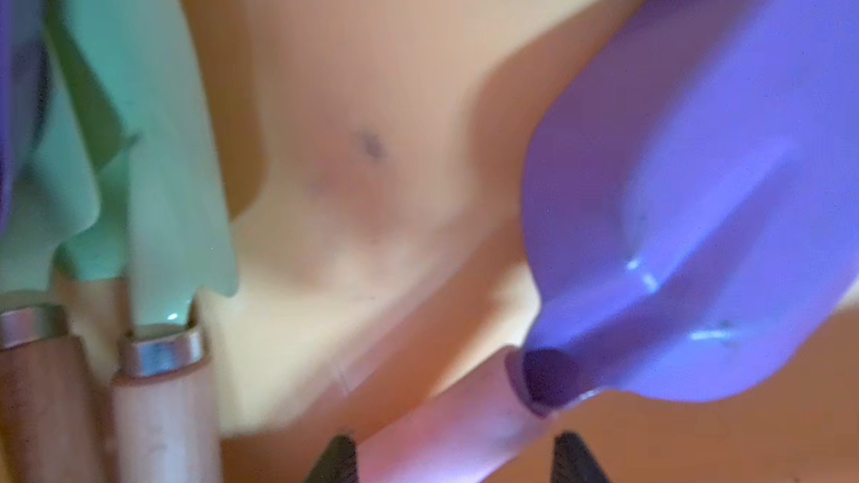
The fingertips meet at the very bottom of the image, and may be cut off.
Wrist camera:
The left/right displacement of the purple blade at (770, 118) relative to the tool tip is 5.6 cm right.
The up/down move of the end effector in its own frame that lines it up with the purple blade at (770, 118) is 5.9 cm up.
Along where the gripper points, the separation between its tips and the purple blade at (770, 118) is 1.8 cm.
